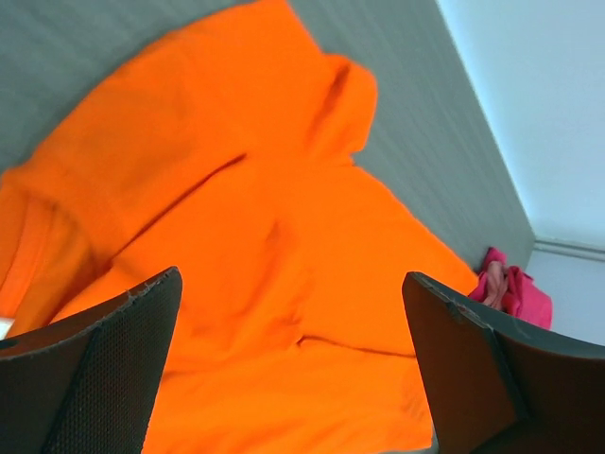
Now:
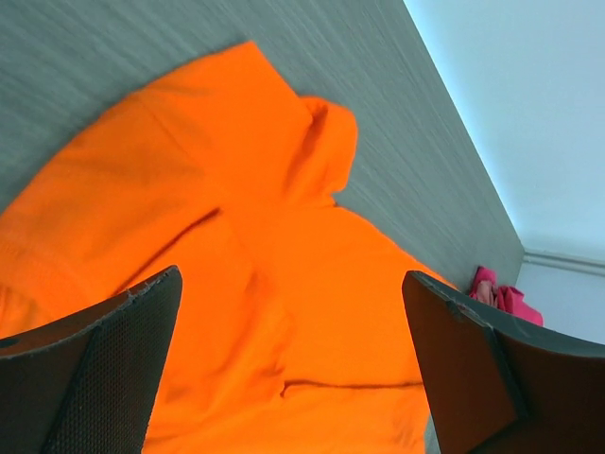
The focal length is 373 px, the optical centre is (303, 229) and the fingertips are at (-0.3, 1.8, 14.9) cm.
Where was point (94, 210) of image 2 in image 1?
[132, 140]
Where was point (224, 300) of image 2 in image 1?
[247, 244]
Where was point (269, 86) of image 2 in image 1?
[296, 40]
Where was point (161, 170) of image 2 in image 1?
[193, 110]
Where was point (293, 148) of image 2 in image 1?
[316, 103]
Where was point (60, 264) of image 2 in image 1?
[101, 189]
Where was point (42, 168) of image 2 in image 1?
[86, 96]
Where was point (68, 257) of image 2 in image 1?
[108, 183]
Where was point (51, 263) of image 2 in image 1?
[92, 187]
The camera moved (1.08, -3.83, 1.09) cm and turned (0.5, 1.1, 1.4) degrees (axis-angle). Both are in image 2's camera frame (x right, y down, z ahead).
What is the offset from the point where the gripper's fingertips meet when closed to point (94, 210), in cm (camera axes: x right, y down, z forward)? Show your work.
Same point in image 1: (132, 140)
Lens distortion: small
Corrected for the turn = (132, 140) rotated by (-0.5, -1.1, -1.4) degrees = (122, 147)
Parallax in y = 147 - 210 = -63 px
Pixels from centre = 147 - 229 = -82 px
Depth = (focal length · move down - pixels from centre · move ahead) / parallax = (373 · (-3.83) - (-82) · 1.09) / (-63) = (-1428.59 - (-89.38)) / (-63) = -1339.21 / (-63) = 21.3 cm
Right of the camera ≈ -12.1 cm
Down from the camera ≈ -1.1 cm
Offset = (right, down, depth) - fingertips = (-12.1, -1.1, 21.3) - (-0.3, 1.8, 14.9) = (-11.8, -2.9, 6.4) cm
Is that point where the fingertips would close? no
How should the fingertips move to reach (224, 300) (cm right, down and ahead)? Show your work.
Same point in image 1: (247, 244)
Lens distortion: small
Corrected for the turn = (247, 244) rotated by (-0.5, -1.1, -1.4) degrees = (240, 249)
Parallax in y = 249 - 300 = -51 px
Pixels from centre = 249 - 229 = 20 px
Depth = (focal length · move down - pixels from centre · move ahead) / parallax = (373 · (-3.83) - 20 · 1.09) / (-51) = (-1428.59 - 21.8) / (-51) = -1450.39 / (-51) = 28.4 cm
Right of the camera = (x - centre x) · depth / focal length = (224 - 303) · 28.4 / 373 = -6.0 cm
Down from the camera = (y - centre y) · depth / focal length = (300 - 229) · 28.4 / 373 = 5.4 cm
Offset = (right, down, depth) - fingertips = (-6.0, 5.4, 28.4) - (-0.3, 1.8, 14.9) = (-5.7, 3.6, 13.5) cm
Is that point where the fingertips would close? no
